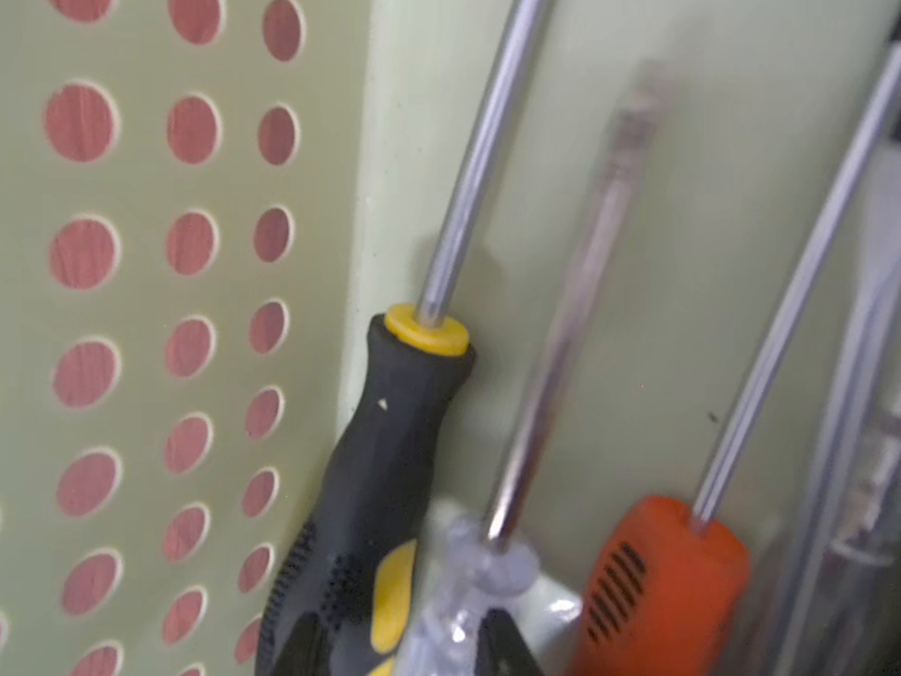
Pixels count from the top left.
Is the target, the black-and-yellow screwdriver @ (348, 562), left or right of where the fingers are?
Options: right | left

left

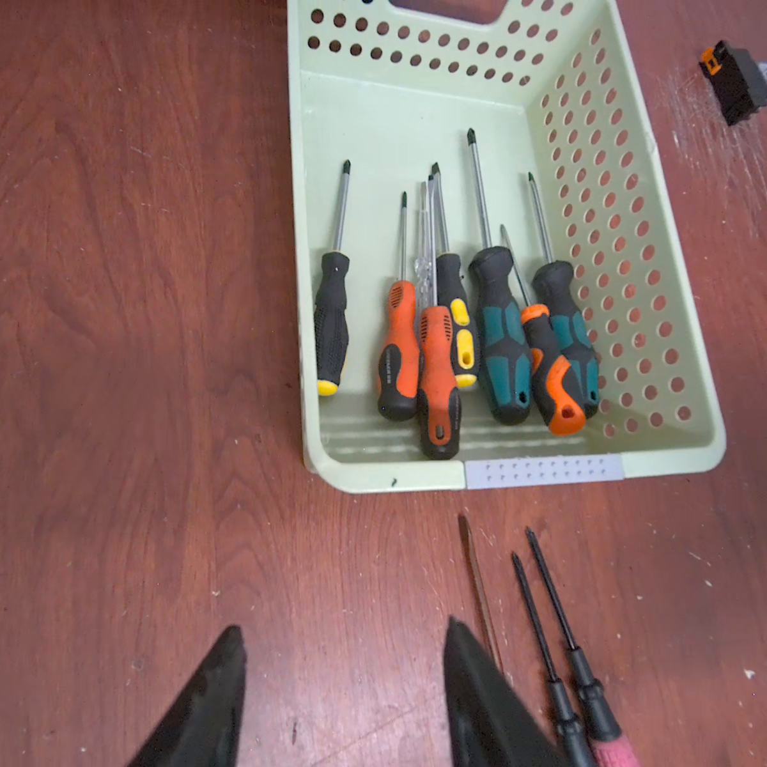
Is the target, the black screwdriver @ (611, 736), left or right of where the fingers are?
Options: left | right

right

